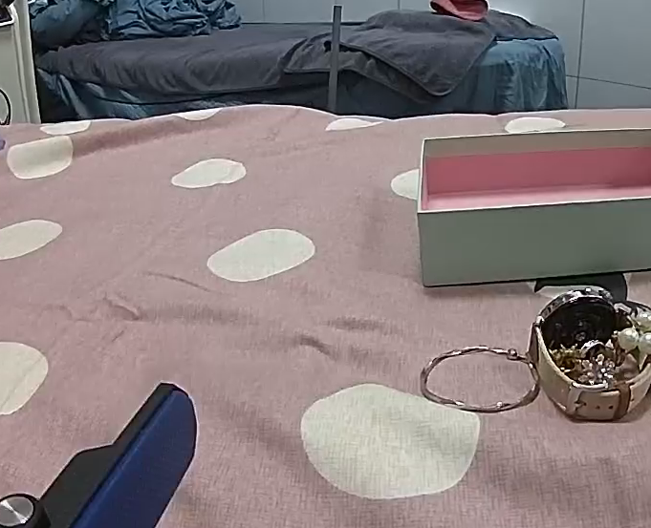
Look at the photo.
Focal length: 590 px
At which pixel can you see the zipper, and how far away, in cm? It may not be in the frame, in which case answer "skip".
skip

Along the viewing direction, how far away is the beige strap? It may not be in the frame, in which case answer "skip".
21.9 centimetres

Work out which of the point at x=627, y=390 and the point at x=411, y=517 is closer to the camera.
the point at x=411, y=517

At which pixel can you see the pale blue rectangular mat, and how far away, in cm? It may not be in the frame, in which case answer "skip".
skip

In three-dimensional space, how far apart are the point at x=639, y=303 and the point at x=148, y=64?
146.0 centimetres

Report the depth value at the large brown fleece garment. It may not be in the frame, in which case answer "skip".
skip

